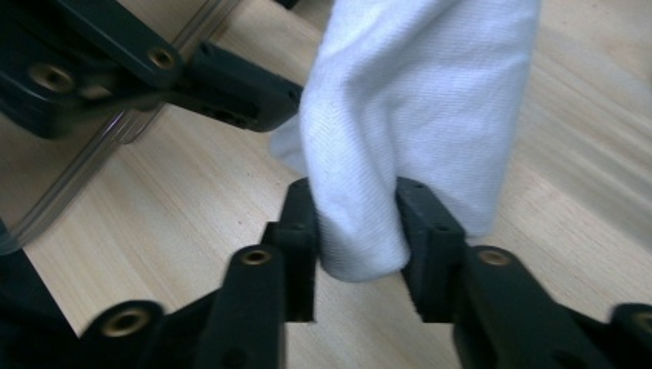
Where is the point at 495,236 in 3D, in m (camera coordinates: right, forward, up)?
(0.061, 0.118, -0.018)

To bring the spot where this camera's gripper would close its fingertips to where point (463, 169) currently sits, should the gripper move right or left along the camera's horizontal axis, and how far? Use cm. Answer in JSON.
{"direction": "right", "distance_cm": 3.1}

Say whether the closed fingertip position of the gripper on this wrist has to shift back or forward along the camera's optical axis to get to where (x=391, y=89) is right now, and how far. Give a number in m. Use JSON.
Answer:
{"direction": "back", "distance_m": 0.021}

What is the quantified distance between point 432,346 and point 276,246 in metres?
0.083

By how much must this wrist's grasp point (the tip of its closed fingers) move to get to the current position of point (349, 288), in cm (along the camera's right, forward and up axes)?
(0.1, 1.9, -3.4)

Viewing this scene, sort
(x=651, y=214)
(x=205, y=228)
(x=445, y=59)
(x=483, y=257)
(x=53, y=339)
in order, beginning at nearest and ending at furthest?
1. (x=483, y=257)
2. (x=445, y=59)
3. (x=651, y=214)
4. (x=205, y=228)
5. (x=53, y=339)

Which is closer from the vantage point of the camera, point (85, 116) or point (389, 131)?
point (85, 116)

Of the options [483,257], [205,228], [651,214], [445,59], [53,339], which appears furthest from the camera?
[53,339]

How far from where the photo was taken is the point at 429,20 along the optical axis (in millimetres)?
81

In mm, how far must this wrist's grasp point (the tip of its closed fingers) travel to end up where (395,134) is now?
29

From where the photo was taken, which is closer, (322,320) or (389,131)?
(389,131)

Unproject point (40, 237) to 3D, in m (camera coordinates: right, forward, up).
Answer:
(-0.149, 0.174, -0.028)

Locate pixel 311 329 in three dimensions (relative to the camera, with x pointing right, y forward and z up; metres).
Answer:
(-0.006, 0.132, -0.058)

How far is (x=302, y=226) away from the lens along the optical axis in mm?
73

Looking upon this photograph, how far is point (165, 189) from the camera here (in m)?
0.160

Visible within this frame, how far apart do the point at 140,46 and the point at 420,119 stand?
0.072 metres

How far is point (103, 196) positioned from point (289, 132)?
0.105 m

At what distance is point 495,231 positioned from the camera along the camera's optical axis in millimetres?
119

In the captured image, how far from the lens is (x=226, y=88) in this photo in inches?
3.75

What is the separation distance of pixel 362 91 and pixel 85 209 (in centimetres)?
16.1

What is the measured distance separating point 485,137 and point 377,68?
1.45 inches

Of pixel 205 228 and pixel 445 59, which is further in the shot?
pixel 205 228

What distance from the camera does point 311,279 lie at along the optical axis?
7.3 cm

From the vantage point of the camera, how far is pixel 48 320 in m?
0.191

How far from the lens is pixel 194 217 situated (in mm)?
153

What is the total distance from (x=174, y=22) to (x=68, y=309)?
0.154 m

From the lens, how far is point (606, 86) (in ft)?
0.393
